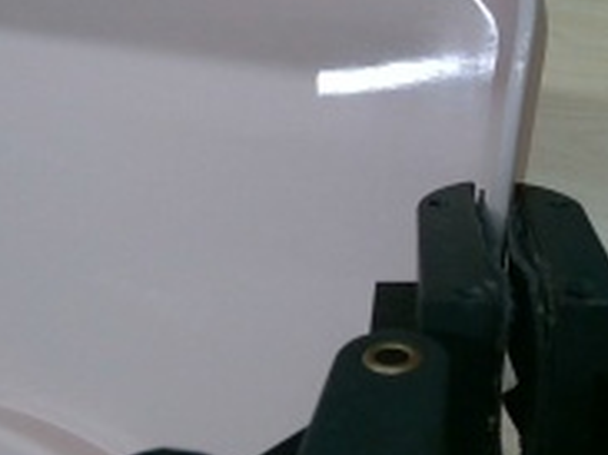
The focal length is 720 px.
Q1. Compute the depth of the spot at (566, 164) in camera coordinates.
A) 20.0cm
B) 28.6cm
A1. B) 28.6cm

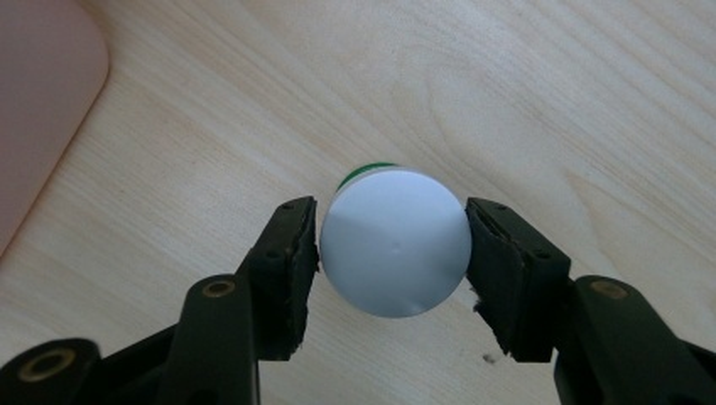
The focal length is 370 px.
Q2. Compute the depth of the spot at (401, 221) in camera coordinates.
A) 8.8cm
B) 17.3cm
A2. A) 8.8cm

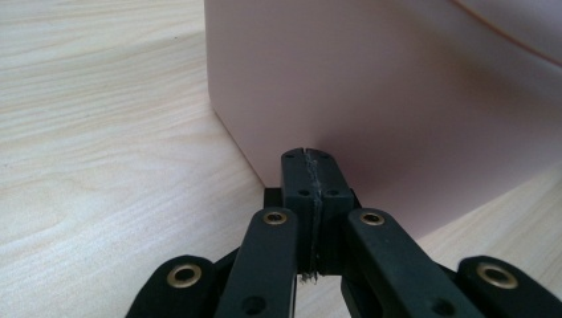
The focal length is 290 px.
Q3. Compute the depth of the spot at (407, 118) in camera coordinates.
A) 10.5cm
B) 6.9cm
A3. B) 6.9cm

